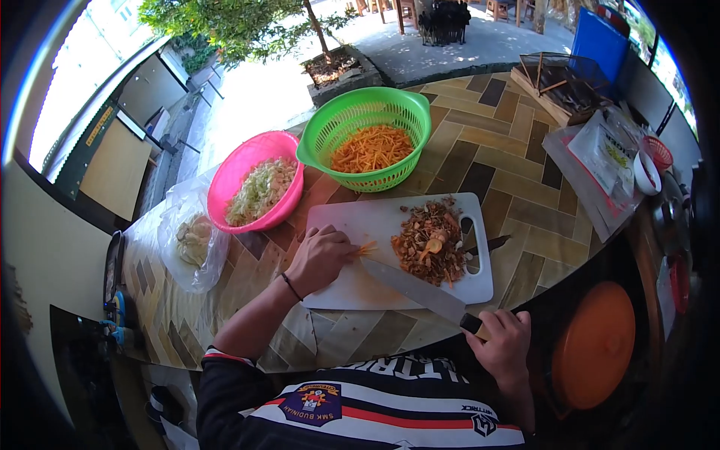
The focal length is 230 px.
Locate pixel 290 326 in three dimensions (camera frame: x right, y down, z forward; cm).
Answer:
(-12.2, 19.5, 37.5)

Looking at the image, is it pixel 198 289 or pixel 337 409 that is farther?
pixel 198 289

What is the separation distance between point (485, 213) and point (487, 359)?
0.25 meters

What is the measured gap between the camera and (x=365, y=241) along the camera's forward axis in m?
0.41

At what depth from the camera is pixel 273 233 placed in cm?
46.9

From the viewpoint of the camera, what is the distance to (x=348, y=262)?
385 millimetres

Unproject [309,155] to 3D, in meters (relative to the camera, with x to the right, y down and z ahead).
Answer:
(-0.081, -0.108, 0.377)

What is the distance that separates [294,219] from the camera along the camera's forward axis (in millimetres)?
470

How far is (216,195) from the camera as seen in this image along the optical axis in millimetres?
467

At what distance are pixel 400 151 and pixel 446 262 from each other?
8.99 inches

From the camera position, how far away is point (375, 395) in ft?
0.63

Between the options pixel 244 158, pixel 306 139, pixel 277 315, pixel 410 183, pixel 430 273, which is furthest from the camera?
pixel 244 158

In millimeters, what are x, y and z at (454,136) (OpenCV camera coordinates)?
(219, -187, 469)

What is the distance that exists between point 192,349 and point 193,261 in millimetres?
223

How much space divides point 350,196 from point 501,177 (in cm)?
31.9

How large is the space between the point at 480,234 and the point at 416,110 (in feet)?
0.82

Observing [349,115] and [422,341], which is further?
[349,115]

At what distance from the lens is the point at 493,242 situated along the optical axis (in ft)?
1.18

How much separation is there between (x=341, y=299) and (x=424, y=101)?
37.4 cm

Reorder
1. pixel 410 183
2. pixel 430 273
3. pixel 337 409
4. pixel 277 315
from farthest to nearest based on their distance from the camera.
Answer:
pixel 410 183 → pixel 430 273 → pixel 277 315 → pixel 337 409

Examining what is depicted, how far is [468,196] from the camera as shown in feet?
1.29

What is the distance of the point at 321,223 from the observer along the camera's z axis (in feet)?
1.46

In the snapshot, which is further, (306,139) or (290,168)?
(290,168)
